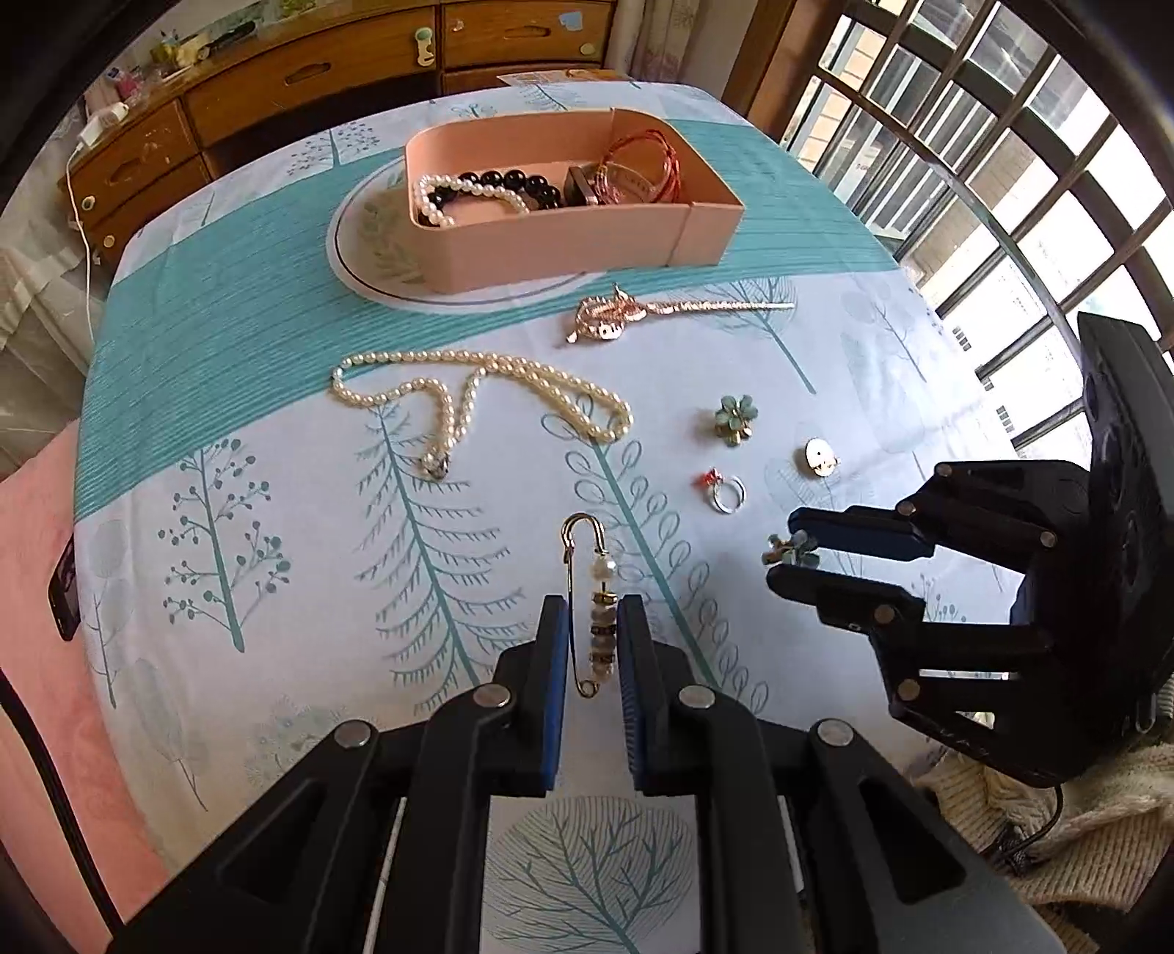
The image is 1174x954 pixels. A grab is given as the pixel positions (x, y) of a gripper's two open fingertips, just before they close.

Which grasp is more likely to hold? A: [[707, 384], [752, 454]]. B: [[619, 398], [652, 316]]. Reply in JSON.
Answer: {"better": "A", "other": "misses"}

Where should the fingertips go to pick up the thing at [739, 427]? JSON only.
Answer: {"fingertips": [[700, 390], [759, 445]]}

